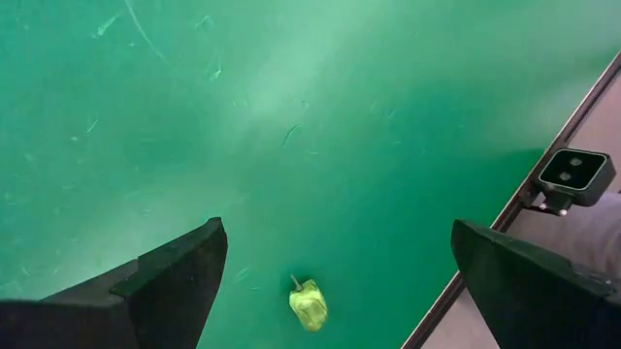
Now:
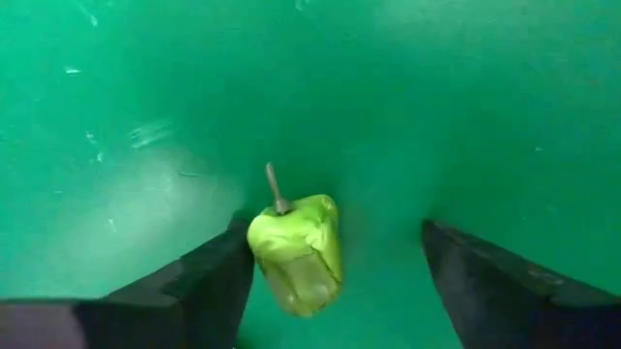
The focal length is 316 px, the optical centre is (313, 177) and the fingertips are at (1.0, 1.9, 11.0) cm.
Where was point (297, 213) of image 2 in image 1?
[305, 288]
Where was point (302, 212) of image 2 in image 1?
[307, 288]
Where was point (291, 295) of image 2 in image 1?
[310, 322]
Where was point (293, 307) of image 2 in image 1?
[310, 328]
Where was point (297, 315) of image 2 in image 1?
[311, 331]
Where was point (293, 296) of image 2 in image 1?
[311, 322]
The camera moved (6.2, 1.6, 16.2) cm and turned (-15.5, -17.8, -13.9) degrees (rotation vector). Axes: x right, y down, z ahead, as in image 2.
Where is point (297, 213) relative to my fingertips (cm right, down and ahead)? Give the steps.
Same point in image 1: (305, 288)
Lens distortion: small
With the camera's turn undone = (305, 288) rotated by (15.5, 17.8, 13.9) degrees = (387, 207)
Disparity in x = 387 - 297 = 90 px
Pixels from centre = 387 - 313 = 74 px
Depth = (focal length * move right - pixels from centre * move ahead) / disparity = (316 * 6.2 - 74 * 16.2) / 90 = (1959.2 - 1198.8) / 90 = 760.4 / 90 = 8.4 cm
Right of the camera = (x - centre x) * depth / focal length = (297 - 313) * 8.4 / 316 = -0.4 cm
Down from the camera = (y - centre y) * depth / focal length = (213 - 177) * 8.4 / 316 = 1.0 cm
Offset = (right, down, depth) - fingertips = (-0.4, 1.0, 8.4) - (1.0, 1.9, 11.0) = (-1.4, -0.9, -2.6) cm
Would closing now pinch that exact spot? maybe
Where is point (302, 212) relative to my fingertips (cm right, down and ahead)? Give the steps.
Same point in image 1: (307, 288)
Lens distortion: small
With the camera's turn undone = (307, 288) rotated by (15.5, 17.8, 13.9) degrees = (389, 208)
Disparity in x = 389 - 302 = 87 px
Pixels from centre = 389 - 313 = 76 px
Depth = (focal length * move right - pixels from centre * move ahead) / disparity = (316 * 6.2 - 76 * 16.2) / 87 = (1959.2 - 1231.2) / 87 = 728 / 87 = 8.4 cm
Right of the camera = (x - centre x) * depth / focal length = (302 - 313) * 8.4 / 316 = -0.3 cm
Down from the camera = (y - centre y) * depth / focal length = (212 - 177) * 8.4 / 316 = 0.9 cm
Offset = (right, down, depth) - fingertips = (-0.3, 0.9, 8.4) - (1.0, 1.9, 11.0) = (-1.3, -1.0, -2.6) cm
Would closing now pinch that exact spot? maybe
